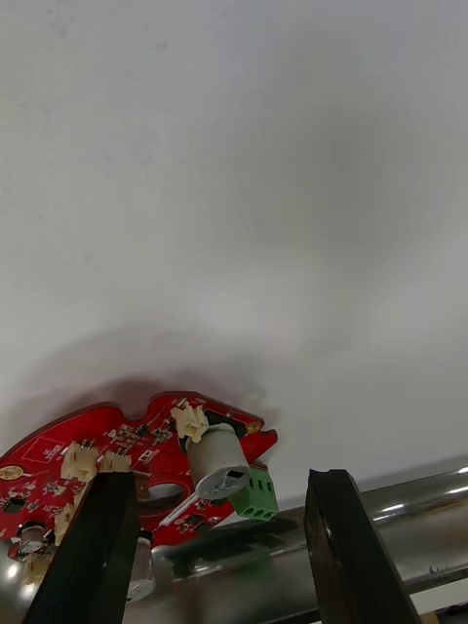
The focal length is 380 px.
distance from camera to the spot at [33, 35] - 0.073 m
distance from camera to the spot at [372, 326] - 0.122 m
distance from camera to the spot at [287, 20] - 0.080 m
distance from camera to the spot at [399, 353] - 0.130 m
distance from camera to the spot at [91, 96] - 0.079 m
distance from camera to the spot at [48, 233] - 0.090 m
